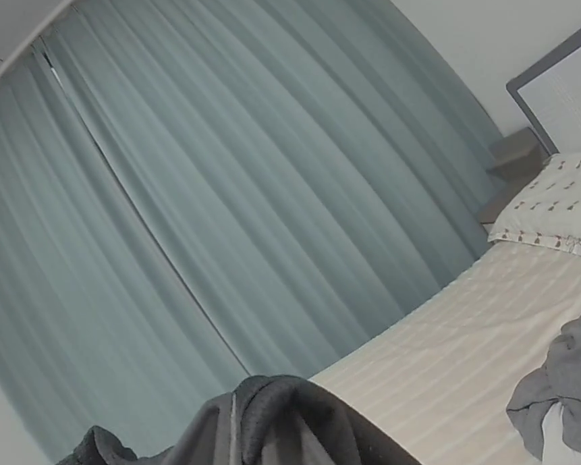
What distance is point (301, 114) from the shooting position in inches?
64.14

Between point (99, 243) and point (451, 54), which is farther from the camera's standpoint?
point (99, 243)

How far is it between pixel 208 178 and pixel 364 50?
100.5 centimetres

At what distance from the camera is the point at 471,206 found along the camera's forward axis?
1648mm

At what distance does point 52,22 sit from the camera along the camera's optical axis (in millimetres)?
1685

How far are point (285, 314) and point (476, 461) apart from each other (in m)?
1.19

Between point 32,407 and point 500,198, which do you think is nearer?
point 500,198

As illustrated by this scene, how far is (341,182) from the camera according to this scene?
1626 millimetres

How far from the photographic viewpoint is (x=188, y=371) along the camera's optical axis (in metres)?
1.70

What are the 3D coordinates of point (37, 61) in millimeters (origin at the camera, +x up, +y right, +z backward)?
(1092, -1584, -1713)

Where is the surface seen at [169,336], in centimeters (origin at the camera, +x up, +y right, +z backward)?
(-54.3, -61.4, -169.6)

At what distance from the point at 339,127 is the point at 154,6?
49.98 inches

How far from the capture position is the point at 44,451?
1.77m

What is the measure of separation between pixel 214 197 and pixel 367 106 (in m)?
0.86

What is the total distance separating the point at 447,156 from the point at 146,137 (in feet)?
4.94

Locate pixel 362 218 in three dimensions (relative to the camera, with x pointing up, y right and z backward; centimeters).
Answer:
(6.3, 33.6, -162.5)

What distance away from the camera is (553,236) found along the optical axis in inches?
36.34

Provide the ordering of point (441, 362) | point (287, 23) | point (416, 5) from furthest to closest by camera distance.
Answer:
point (287, 23) > point (416, 5) > point (441, 362)

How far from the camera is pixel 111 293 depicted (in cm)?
171.2

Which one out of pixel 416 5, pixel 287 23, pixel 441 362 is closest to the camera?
pixel 441 362

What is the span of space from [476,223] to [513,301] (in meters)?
0.80

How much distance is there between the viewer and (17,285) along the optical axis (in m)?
1.75
